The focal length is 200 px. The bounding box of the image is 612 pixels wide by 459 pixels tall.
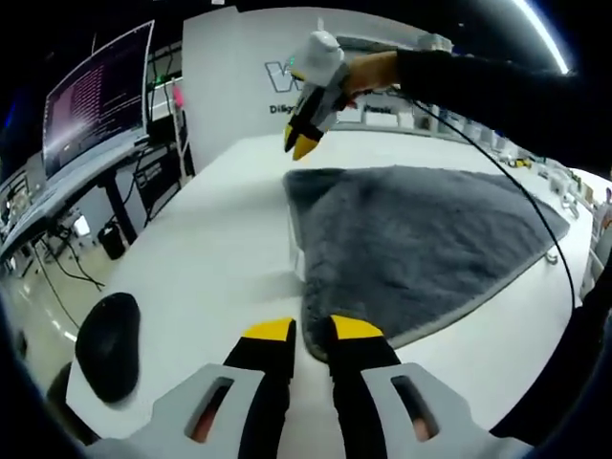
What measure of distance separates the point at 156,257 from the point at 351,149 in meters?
0.55

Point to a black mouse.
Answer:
(107, 344)

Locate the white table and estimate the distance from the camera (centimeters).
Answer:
(220, 249), 18.9 centimeters

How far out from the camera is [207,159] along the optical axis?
94.03 inches

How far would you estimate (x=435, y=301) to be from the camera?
4.78 inches

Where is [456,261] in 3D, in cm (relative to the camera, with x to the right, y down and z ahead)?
(13.8, 3.0, 15.3)

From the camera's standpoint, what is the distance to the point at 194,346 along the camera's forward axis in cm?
10.1

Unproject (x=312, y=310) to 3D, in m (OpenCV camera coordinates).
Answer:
(0.001, 0.053, 0.125)

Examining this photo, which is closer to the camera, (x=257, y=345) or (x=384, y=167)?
(x=257, y=345)

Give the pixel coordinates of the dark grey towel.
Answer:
[421, 239]

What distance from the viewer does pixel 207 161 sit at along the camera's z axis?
7.870 ft

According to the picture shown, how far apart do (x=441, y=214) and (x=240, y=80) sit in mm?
2767

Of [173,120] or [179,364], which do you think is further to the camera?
[173,120]

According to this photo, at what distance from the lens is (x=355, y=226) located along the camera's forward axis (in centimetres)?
20.7

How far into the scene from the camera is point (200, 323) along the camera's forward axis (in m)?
0.12

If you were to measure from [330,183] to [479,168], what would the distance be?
1.931ft

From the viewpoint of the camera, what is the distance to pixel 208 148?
2.32 metres

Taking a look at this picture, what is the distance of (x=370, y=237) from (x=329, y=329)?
4.30 inches

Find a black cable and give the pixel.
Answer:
(549, 229)

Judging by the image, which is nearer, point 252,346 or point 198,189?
point 252,346

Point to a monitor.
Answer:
(96, 96)

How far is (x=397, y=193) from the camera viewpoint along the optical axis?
0.28 m
